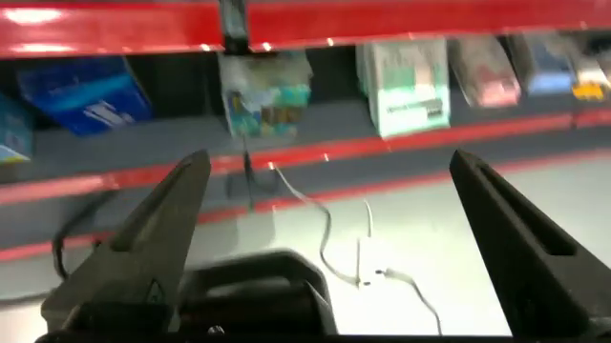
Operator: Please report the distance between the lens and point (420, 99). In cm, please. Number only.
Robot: 66.1
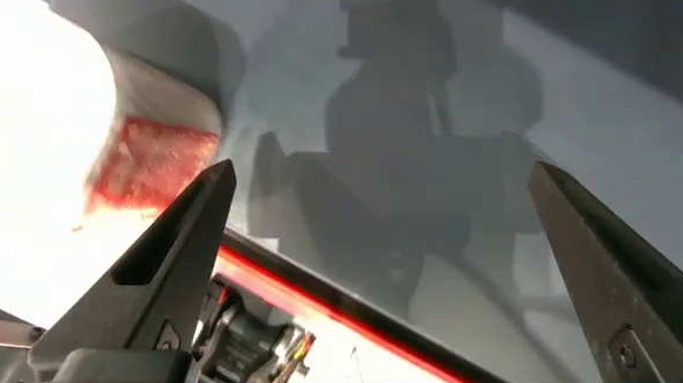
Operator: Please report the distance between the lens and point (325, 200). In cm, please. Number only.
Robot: 16.5
